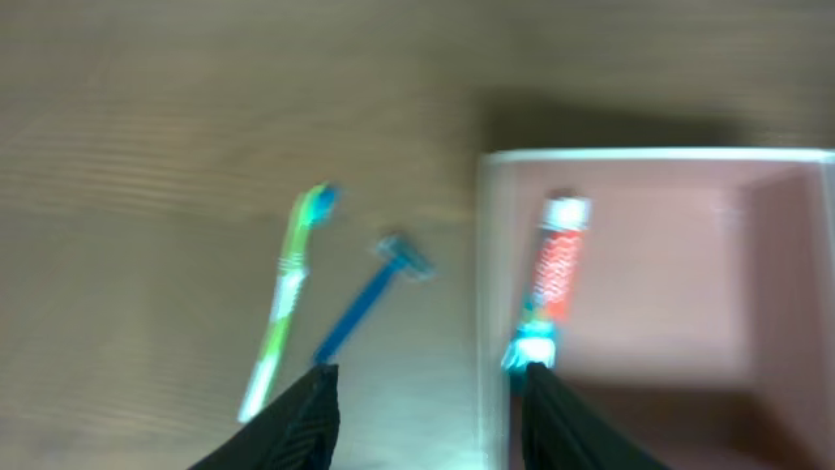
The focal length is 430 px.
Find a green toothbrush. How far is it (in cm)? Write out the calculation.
Location: (315, 204)
Endpoints: (239, 420), (321, 185)
Apparent size = √((321 − 239)² + (420 − 185)²) = 249 px
True size ≈ 19.7 cm
Distance from the camera = focal length × true size / apparent size = 430 × 19.7 / 249 = 34.0 cm
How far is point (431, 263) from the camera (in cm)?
33.0
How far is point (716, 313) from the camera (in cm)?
30.7
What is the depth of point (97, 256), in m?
0.354
